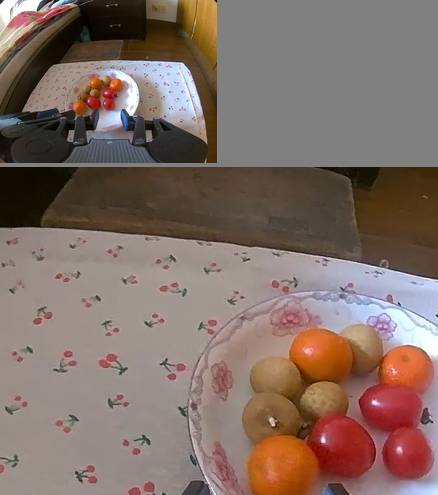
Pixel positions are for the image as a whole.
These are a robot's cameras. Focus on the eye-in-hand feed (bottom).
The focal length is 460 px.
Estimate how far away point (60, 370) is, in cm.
25.2
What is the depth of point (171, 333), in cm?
28.7
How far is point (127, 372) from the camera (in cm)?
26.2
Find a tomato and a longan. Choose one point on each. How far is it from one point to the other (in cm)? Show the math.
Tomato: at (341, 445), depth ≈ 21.7 cm
Longan: at (271, 414), depth ≈ 22.6 cm
Gap across the image ≈ 3.7 cm
Depth gap = 22.6 − 21.7 = 0.9 cm
Distance = √(gap across the image² + depth gap²) = √(3.7² + 0.9²) = 3.8 cm
